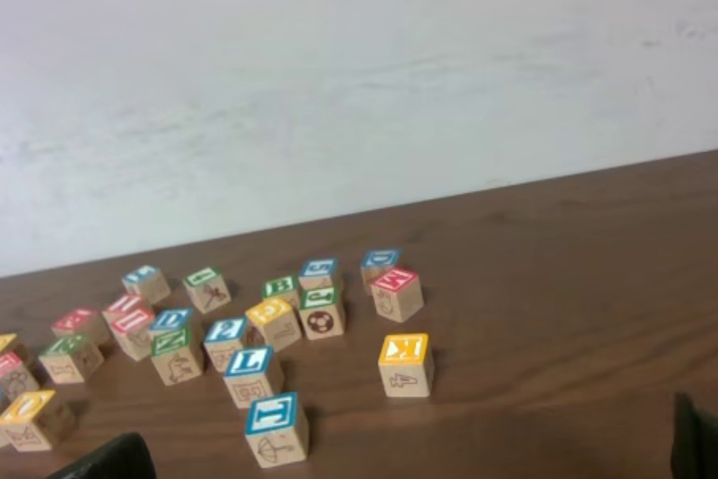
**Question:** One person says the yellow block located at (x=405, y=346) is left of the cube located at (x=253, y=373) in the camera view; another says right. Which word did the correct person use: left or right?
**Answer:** right

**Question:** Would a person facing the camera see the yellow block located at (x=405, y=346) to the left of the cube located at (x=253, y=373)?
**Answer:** yes

